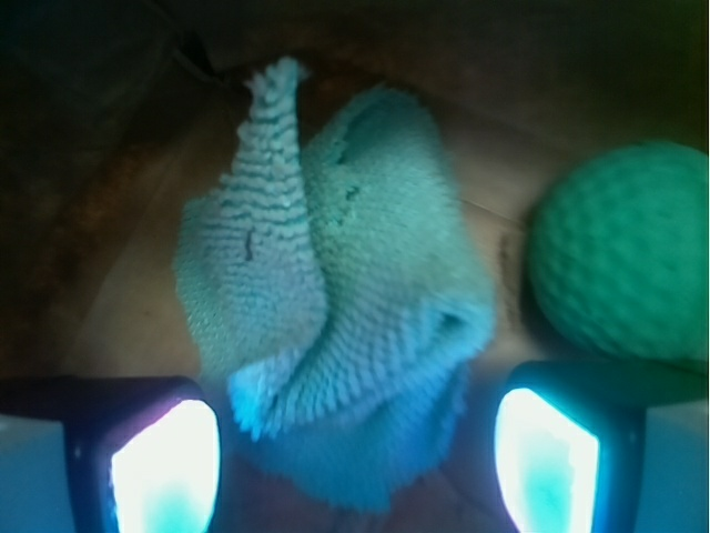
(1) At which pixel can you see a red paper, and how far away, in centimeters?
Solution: not in the image
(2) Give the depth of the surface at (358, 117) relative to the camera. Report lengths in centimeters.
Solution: 7
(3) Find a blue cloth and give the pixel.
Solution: (338, 289)
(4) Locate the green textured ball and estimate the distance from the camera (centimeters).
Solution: (621, 250), 6 centimeters
